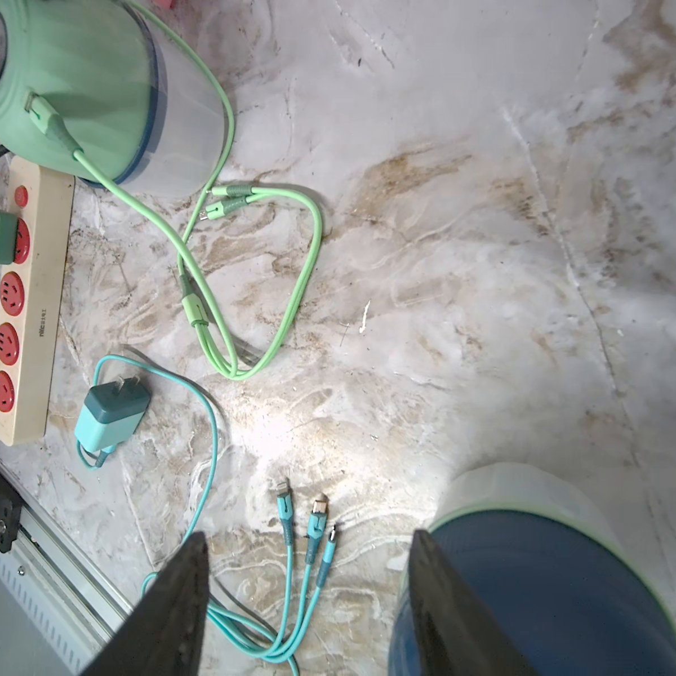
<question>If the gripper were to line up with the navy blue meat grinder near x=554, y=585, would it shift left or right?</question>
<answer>right</answer>
